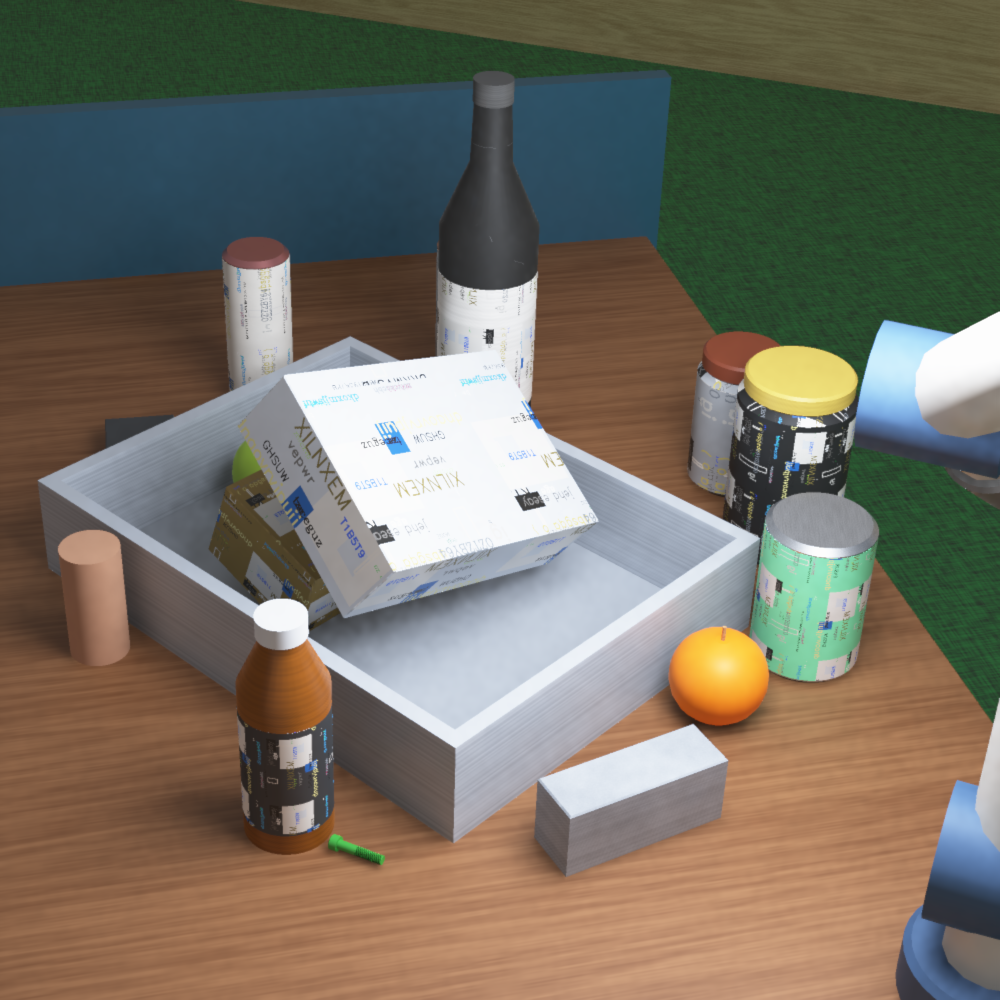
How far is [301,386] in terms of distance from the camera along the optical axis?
45.36 inches

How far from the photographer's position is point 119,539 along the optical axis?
1232 mm

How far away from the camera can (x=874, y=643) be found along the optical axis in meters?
1.278

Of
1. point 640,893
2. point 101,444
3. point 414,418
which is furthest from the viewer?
point 101,444

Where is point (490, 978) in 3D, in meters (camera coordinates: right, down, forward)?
(-0.005, 0.263, 1.014)

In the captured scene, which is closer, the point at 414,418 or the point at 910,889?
the point at 910,889

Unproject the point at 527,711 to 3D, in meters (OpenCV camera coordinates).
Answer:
(0.016, 0.127, 1.104)

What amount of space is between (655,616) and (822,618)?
114 mm

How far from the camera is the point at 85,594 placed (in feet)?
3.926

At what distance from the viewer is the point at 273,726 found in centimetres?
103.4

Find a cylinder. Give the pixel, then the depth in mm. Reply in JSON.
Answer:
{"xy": [94, 597], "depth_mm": 1199}

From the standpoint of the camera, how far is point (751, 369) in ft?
4.264

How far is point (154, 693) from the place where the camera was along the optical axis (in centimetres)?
120.8

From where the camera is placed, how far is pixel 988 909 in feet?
3.069

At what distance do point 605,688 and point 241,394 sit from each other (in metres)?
0.395

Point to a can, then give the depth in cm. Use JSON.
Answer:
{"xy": [813, 585], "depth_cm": 119.0}

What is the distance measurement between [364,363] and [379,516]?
1.125ft

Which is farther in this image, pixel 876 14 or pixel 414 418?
pixel 876 14

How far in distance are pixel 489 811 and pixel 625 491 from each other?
28.6 cm
